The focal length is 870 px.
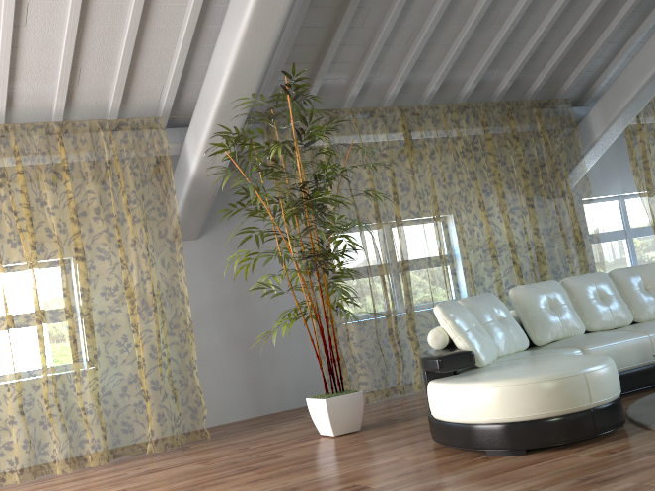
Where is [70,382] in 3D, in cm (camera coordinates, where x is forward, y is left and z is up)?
(1252, 366, -194)

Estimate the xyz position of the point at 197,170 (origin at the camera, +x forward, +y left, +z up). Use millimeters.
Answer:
(6963, 1038, 604)

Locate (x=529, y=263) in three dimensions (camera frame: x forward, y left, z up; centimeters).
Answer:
(1306, -299, -27)

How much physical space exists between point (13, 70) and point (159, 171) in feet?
21.5

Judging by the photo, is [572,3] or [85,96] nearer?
[85,96]

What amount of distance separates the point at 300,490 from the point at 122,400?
8.54 metres

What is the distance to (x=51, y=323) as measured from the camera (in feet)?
41.6

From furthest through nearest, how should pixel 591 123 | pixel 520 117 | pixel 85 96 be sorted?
pixel 520 117 > pixel 591 123 > pixel 85 96

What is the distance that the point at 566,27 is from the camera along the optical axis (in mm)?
8102

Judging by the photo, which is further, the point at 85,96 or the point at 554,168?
the point at 554,168

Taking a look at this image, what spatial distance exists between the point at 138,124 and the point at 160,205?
1237 mm

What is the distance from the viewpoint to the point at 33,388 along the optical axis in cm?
1259

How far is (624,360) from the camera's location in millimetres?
5597

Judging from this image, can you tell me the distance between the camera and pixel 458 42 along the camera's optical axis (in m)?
7.64

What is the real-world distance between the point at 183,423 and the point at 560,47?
720 cm

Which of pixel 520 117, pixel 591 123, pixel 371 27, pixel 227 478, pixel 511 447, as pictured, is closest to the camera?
pixel 511 447

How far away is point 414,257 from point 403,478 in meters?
8.43

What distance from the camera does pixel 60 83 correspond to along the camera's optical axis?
6338mm

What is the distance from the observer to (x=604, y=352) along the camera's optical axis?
5.53 metres

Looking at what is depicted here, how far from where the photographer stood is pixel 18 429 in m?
12.4

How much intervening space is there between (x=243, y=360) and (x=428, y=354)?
10.6 feet

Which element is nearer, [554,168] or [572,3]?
[572,3]

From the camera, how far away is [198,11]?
20.4ft
